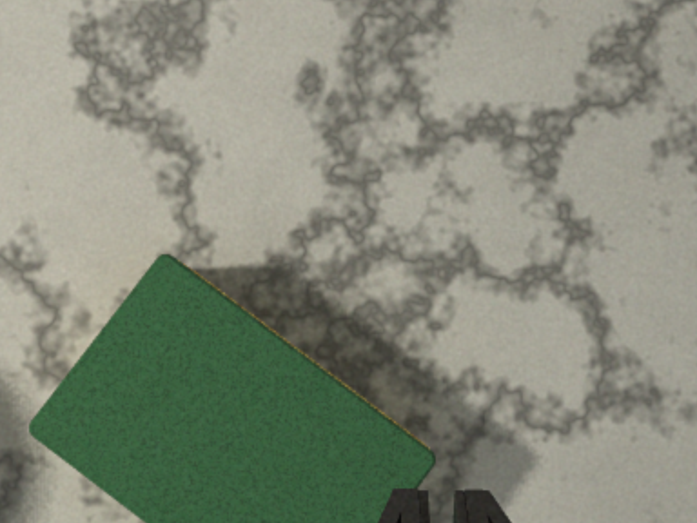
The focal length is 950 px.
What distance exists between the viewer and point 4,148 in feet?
1.17

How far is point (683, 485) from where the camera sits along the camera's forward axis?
33.2 cm

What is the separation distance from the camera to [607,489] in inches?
13.11

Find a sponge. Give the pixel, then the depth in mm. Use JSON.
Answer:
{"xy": [231, 444], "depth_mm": 298}

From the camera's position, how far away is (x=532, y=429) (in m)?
0.34

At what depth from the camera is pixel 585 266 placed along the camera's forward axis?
34.4cm

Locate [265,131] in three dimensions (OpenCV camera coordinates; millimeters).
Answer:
(-30, -48, 353)

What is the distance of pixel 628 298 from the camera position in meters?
0.34

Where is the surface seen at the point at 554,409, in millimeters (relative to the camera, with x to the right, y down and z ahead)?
(74, 53, 337)

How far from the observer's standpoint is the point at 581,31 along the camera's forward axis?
356 mm

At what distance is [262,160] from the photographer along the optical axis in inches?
13.86
